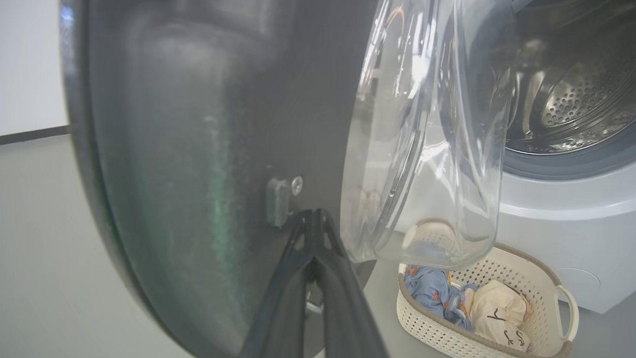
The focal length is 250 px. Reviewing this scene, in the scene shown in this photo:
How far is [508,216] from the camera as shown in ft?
1.613

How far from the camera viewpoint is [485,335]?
451mm

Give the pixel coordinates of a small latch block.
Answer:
(278, 200)

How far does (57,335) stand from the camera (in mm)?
484

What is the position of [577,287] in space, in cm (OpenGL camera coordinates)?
(53.4, -22.4, -49.8)

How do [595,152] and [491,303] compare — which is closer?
[595,152]

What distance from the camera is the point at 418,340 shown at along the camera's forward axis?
50.6 cm

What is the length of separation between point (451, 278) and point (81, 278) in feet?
2.832

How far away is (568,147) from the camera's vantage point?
1.375ft

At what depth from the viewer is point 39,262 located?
596 millimetres

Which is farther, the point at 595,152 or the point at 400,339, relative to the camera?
the point at 400,339

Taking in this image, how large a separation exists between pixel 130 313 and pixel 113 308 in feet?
0.136

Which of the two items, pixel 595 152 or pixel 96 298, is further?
pixel 96 298

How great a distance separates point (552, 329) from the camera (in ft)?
1.352

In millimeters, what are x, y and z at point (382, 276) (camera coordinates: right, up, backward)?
(155, -235, -620)

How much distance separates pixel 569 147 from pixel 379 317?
478 millimetres

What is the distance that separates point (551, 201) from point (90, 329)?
3.042 feet

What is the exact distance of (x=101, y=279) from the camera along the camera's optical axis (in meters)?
0.588
